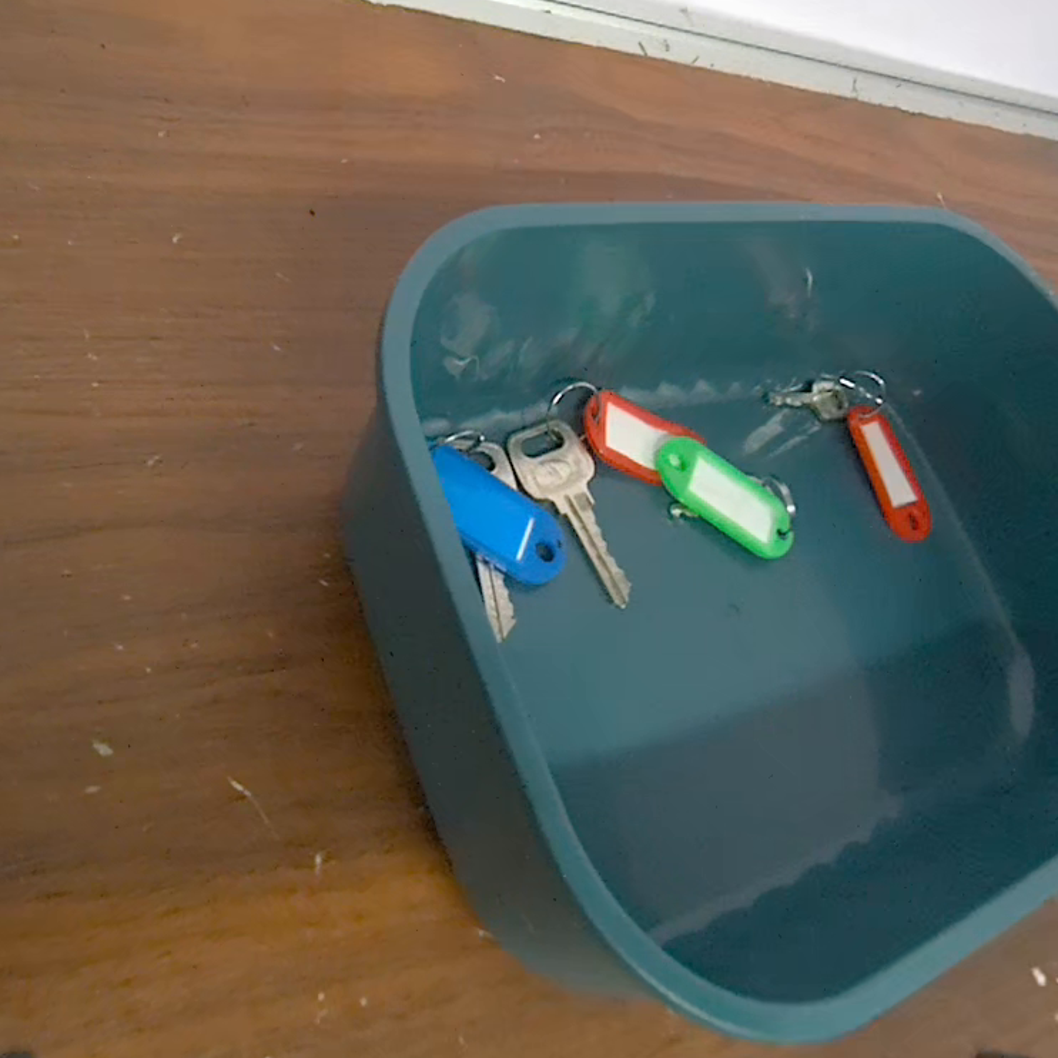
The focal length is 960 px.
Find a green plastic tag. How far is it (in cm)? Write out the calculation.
Position in the image: (702, 475)
Edge pixels: (657, 451), (791, 541)
Size in the image = √((791 − 657)² + (541 − 451)²) = 161 px
Actual size ≈ 5.2 cm
Distance from the camera = focal length × actual size ÷ size in the image = 960 × 5.2 ÷ 161 = 31.0 cm
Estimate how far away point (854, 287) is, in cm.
30.7
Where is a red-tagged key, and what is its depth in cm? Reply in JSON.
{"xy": [873, 434], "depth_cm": 33.5}
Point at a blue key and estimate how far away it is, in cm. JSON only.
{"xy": [512, 535], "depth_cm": 25.1}
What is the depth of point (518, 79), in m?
0.352
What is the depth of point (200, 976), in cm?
18.8
